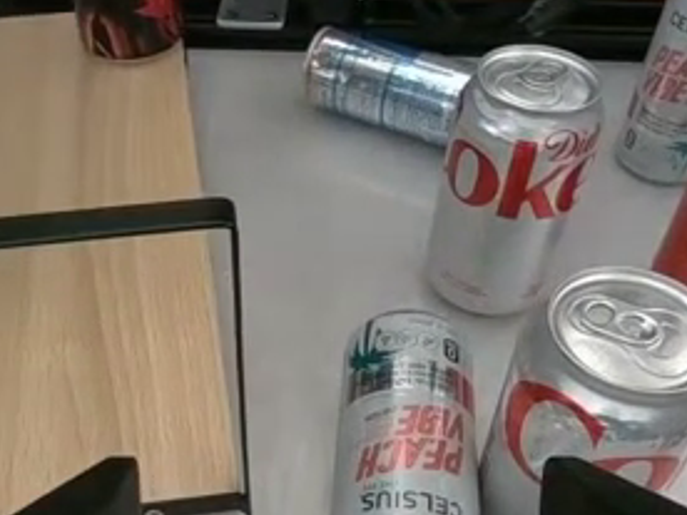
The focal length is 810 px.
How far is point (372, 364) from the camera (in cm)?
33.1
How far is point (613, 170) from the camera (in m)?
0.499
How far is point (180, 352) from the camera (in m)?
0.347
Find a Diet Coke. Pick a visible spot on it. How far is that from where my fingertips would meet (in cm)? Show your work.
Where the fingertips would meet: at (335, 491), depth ≈ 11.0 cm
Diet Coke: at (516, 175), depth ≈ 34.5 cm
Ahead = object depth - fingertip depth = 34.5 - 11.0 = 23.5 cm
Right of the fingertips ≈ 10.0 cm
Down from the fingertips ≈ -9.4 cm
Straight-line distance = sqrt(ahead^2 + right^2 + down^2) = sqrt(23.5^2 + 10.0^2 + (-9.4)^2) = 27.2 cm
